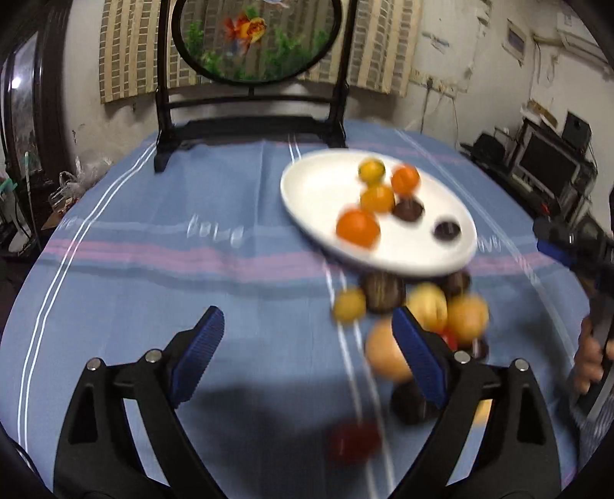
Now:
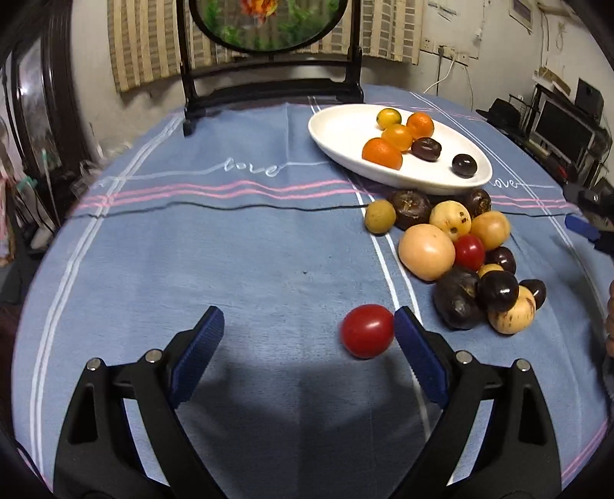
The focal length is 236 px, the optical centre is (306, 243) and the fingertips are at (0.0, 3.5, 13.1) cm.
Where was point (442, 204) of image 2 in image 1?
[418, 290]
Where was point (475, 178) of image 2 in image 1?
[457, 249]
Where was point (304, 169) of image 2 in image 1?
[272, 241]
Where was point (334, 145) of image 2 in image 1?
[306, 214]
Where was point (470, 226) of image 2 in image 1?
[445, 320]
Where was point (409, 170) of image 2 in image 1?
[387, 246]
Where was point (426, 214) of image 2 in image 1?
[399, 299]
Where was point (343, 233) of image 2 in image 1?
[308, 328]
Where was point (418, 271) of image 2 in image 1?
[383, 373]
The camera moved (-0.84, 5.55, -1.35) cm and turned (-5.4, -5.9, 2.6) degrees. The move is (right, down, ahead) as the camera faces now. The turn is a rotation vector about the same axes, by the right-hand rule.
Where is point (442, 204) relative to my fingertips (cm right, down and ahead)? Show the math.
Match in image 1: (418, 290)
Lens distortion: too large to triangulate
Depth by eye: about 17.8 cm
Right of the camera: about 11.7 cm
Down from the camera: about -3.4 cm
Offset = (right, down, depth) - fingertips = (11.7, -3.4, 17.8) - (0.0, 3.5, 13.1) = (11.7, -6.9, 4.7) cm
Would closing now pinch that exact spot? no
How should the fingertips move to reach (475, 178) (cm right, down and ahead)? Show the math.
Match in image 1: (457, 249)
Lens distortion: too large to triangulate
Depth by eye: about 23.8 cm
Right of the camera: about 21.6 cm
Down from the camera: about -8.4 cm
Offset = (right, down, depth) - fingertips = (21.6, -8.4, 23.8) - (0.0, 3.5, 13.1) = (21.6, -11.9, 10.7) cm
Would closing now pinch that exact spot? no
